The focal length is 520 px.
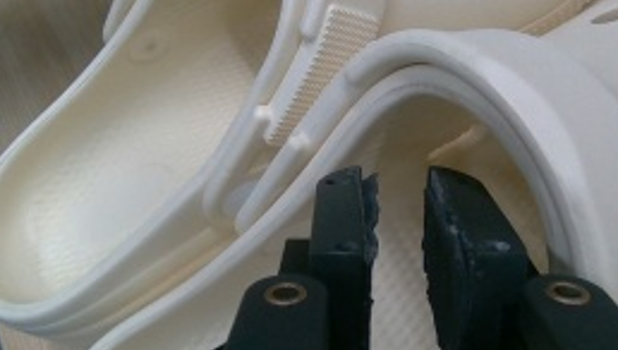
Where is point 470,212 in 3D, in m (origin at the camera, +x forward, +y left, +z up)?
(0.082, -0.026, -0.006)

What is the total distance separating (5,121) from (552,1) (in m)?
0.266

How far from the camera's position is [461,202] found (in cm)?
8.6

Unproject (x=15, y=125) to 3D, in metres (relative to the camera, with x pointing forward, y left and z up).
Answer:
(0.279, 0.150, 0.025)

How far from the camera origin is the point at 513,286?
70mm

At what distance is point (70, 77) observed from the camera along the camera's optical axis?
28.0 cm

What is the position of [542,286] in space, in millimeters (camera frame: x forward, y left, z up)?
(66, -31, -15)

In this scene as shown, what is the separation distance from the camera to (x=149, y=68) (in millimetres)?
184

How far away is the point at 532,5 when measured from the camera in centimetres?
14.2

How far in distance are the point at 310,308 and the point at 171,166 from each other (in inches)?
5.24

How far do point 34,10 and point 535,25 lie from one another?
0.287m

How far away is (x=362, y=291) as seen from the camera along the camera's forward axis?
7.4cm

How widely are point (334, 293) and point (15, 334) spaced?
7.86 inches

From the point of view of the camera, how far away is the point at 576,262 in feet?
0.246

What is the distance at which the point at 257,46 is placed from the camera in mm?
188

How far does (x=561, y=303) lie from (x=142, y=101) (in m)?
0.160

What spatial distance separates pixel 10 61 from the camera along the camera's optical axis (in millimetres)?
303

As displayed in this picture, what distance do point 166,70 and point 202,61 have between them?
0.50 inches
